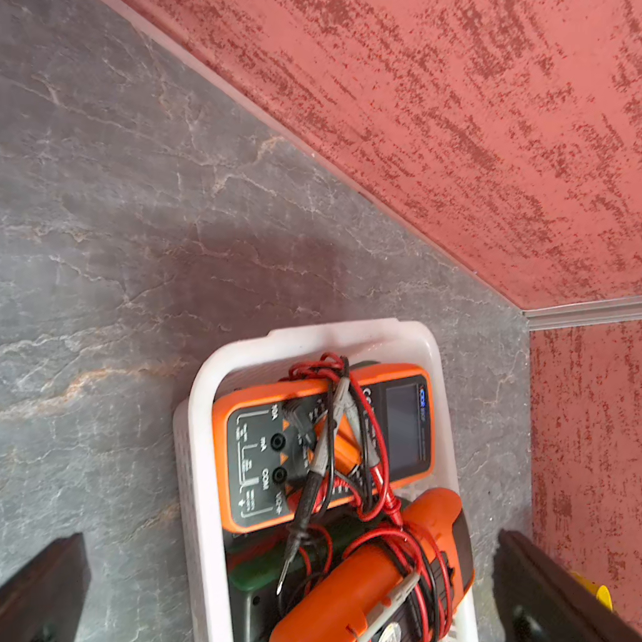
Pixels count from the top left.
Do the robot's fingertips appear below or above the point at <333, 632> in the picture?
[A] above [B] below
[A]
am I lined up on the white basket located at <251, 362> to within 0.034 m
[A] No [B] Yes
[A]
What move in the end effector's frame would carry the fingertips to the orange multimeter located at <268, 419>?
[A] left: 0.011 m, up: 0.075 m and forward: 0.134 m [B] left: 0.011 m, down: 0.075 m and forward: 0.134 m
[B]
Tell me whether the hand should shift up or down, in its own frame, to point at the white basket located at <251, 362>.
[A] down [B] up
[A]
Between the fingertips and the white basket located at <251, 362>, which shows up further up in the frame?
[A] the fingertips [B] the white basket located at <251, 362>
[B]
